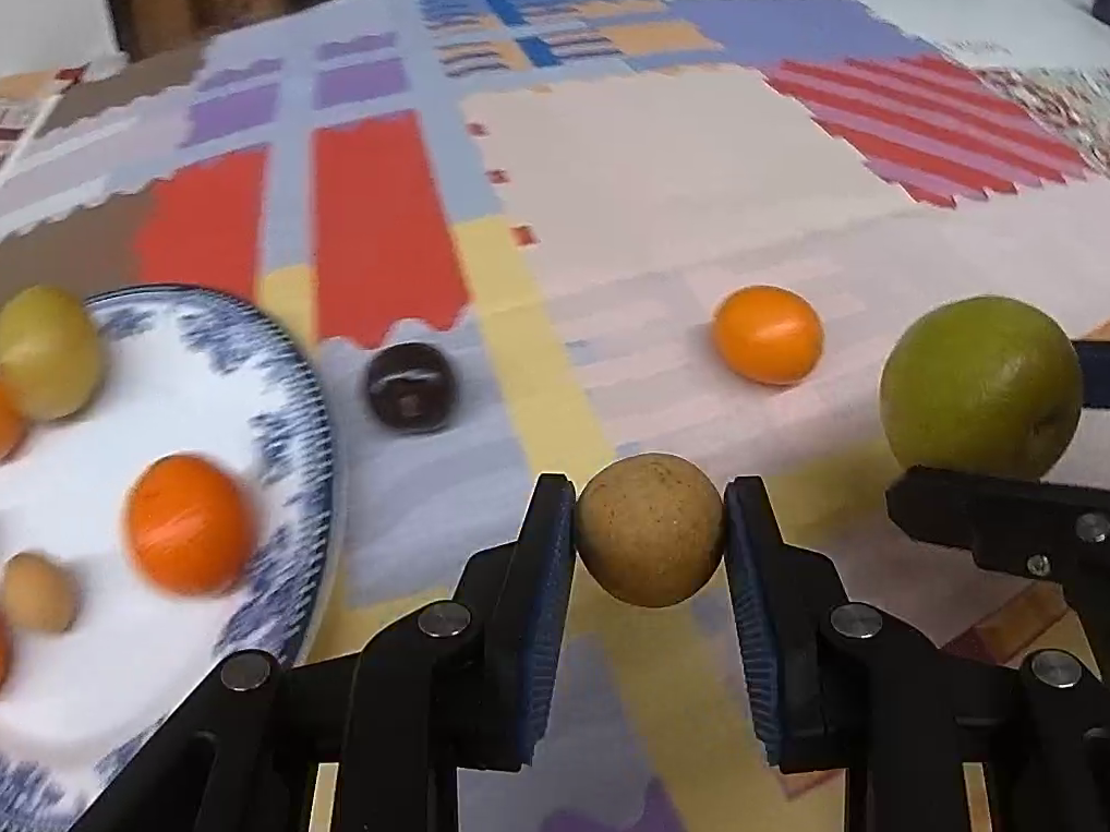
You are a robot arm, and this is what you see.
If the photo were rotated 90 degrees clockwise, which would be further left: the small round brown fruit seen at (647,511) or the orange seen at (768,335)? the small round brown fruit
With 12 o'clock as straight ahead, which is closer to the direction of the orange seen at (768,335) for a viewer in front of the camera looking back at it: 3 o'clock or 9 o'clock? 9 o'clock
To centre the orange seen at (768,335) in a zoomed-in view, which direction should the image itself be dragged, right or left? left
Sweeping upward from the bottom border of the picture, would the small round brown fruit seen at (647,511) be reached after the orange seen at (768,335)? no
